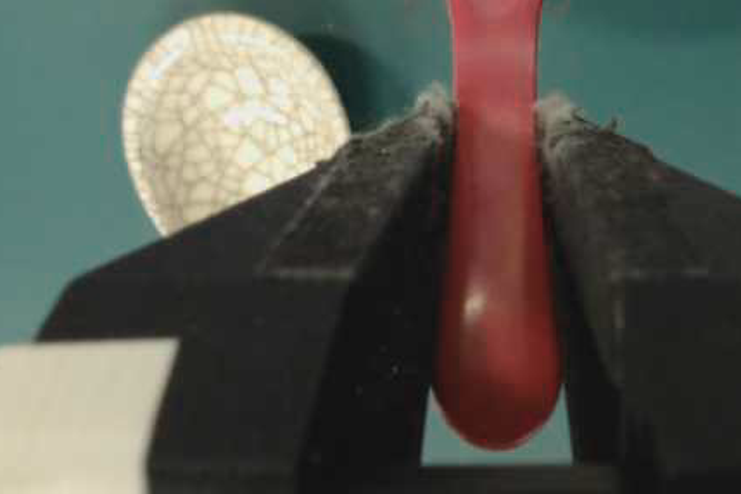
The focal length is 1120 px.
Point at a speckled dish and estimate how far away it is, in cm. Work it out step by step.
Location: (232, 109)
Edges: (124, 152), (319, 62)
Apparent span = sqrt((319 - 124)^2 + (152 - 62)^2) = 215 px
True span: about 6.2 cm
Distance = focal length * true span / apparent span = 1120 * 6.2 / 215 = 32.3 cm
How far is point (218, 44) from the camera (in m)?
0.31
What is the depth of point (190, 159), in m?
0.33
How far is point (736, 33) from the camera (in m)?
0.32
